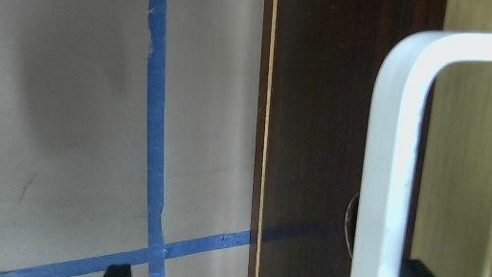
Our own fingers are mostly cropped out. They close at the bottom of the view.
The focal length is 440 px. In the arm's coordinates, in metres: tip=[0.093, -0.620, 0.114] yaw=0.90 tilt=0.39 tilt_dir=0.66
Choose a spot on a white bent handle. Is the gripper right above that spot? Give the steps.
White bent handle: pixel (397, 189)
Going straight down, the gripper lands at: (176, 172)
Error right in the image ≈ 0.020 m
Error up in the image ≈ 0.044 m (measured parallel to the ground, though from here the point appears below the landing spot)
Image right, in the arm's axes = (cos(yaw), sin(yaw)) = (cos(0.90), sin(0.90)) = (0.622, 0.783)
Image up, in the arm's axes = (-sin(yaw), cos(yaw)) = (-0.783, 0.622)
Move = error right × image right + error up × image up = 0.020 × (0.622, 0.783) + 0.044 × (-0.783, 0.622) = (-0.022, 0.043) m
Goal = tip + move = (0.093, -0.620) + (-0.022, 0.043) = (0.071, -0.577) m
Length of the move = √((-0.022)² + 0.043²) = 0.048 m
Lined up (within 0.02 m)? 0.048 ≥ 0.02, so no
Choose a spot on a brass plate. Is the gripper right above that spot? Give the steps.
Brass plate: pixel (483, 142)
Going straight down, the gripper lands at: (176, 172)
Error right in the image ≈ 0.048 m
Error up in the image ≈ 0.054 m
Image right, in the arm's axes = (cos(yaw), sin(yaw)) = (cos(0.90), sin(0.90)) = (0.622, 0.783)
Image up, in the arm's axes = (-sin(yaw), cos(yaw)) = (-0.783, 0.622)
Move = error right × image right + error up × image up = 0.048 × (0.622, 0.783) + 0.054 × (-0.783, 0.622) = (-0.012, 0.071) m
Goal = tip + move = (0.093, -0.620) + (-0.012, 0.071) = (0.081, -0.549) m
Length of the move = √((-0.012)² + 0.071²) = 0.072 m
Lined up (within 0.02 m)? 0.072 ≥ 0.02, so no
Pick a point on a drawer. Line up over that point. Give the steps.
Drawer: pixel (330, 74)
Going straight down, the gripper lands at: (176, 172)
Error right in the image ≈ 0.056 m
Error up in the image ≈ 0.065 m
Image right, in the arm's axes = (cos(yaw), sin(yaw)) = (cos(0.90), sin(0.90)) = (0.622, 0.783)
Image up, in the arm's axes = (-sin(yaw), cos(yaw)) = (-0.783, 0.622)
Move = error right × image right + error up × image up = 0.056 × (0.622, 0.783) + 0.065 × (-0.783, 0.622) = (-0.016, 0.084) m
Goal = tip + move = (0.093, -0.620) + (-0.016, 0.084) = (0.077, -0.536) m
Length of the move = √((-0.016)² + 0.084²) = 0.086 m
Already lined up (within 0.02 m)? 0.086 ≥ 0.02, so no
